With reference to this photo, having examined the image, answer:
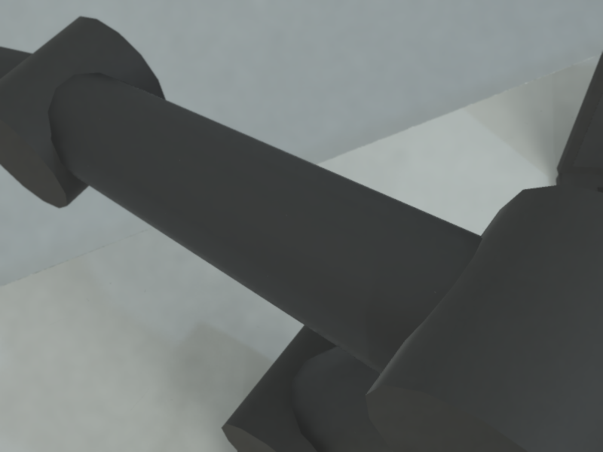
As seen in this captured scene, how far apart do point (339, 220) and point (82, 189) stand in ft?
0.822

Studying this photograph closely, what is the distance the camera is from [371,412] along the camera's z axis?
272 millimetres

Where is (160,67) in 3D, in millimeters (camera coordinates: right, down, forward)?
(-308, -346, 1691)

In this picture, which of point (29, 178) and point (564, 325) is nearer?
point (564, 325)

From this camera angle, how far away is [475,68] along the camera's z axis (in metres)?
1.719

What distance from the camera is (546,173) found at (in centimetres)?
69.6

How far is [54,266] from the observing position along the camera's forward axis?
0.633 meters

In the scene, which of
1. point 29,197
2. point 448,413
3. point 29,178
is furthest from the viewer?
point 29,197

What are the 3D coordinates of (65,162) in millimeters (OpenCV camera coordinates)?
(-140, -38, 462)

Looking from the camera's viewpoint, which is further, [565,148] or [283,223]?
[565,148]

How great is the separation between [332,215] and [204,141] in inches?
3.83

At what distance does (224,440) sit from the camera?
56.6 centimetres

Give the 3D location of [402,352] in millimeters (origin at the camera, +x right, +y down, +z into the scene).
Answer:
(34, 42, 261)

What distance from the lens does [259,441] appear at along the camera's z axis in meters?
0.424

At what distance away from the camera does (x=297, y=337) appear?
1.549 feet

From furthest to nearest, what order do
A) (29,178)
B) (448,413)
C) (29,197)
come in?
(29,197) → (29,178) → (448,413)

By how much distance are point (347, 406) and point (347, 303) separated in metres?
0.082

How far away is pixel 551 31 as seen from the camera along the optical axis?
178.5 centimetres

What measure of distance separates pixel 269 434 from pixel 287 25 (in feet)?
4.799

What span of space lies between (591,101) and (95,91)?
0.393m

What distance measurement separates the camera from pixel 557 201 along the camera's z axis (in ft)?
0.871

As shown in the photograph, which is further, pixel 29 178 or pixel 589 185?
pixel 589 185
